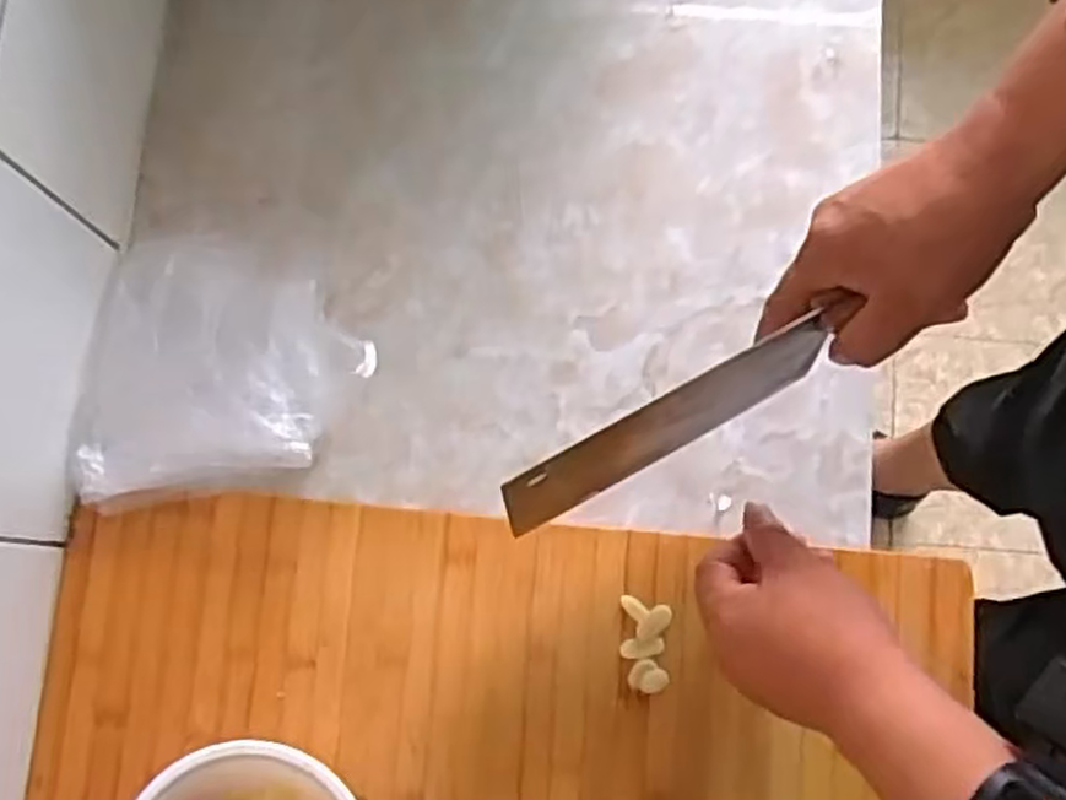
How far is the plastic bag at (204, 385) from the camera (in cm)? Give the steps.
Endpoints: (84, 370), (375, 368)
Physical size ≈ 18.6 cm
Size in the image = √((375 - 84)² + (370 - 368)²) = 291 px
Focal length ≈ 940 px
Depth = focal length × physical size / size in the image = 940 × 18.6 / 291 = 60.1 cm
